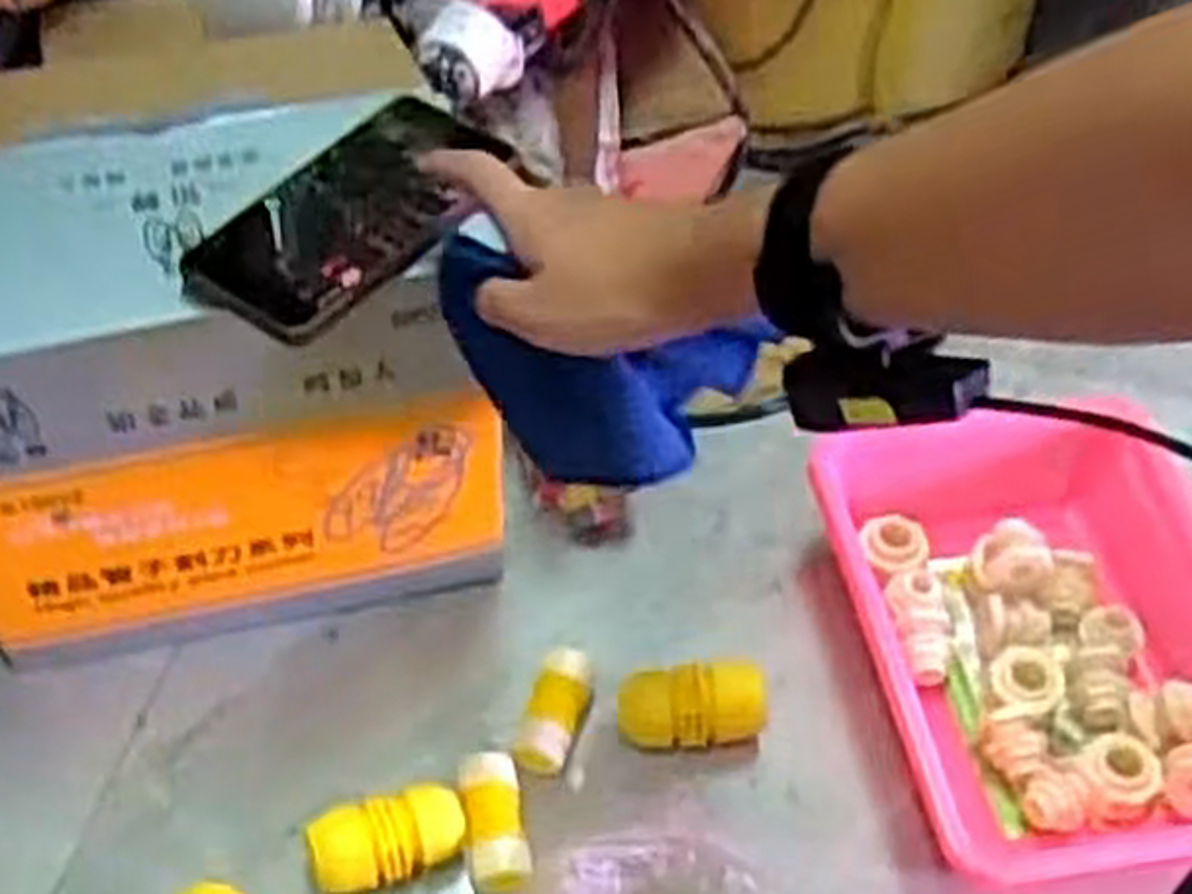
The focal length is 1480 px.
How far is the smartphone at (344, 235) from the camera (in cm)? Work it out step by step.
Edges: (228, 310), (476, 128)
Real size parallel to the image plane ≈ 14.2 cm
Size in pixels = sqrt((476 - 228)^2 + (310 - 128)^2) = 308 px
Distance from the camera = focal length * real size / size in pixels = 1480 * 14.2 / 308 = 68.2 cm
